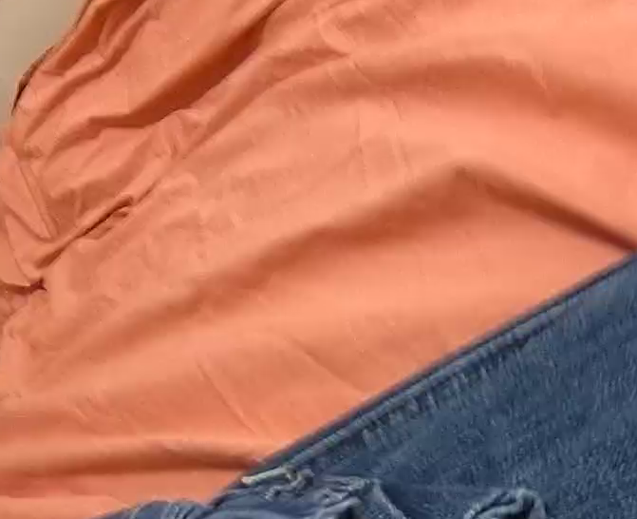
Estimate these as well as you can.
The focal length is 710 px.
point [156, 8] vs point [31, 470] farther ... point [156, 8]
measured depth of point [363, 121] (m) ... 0.393
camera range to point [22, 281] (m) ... 0.883
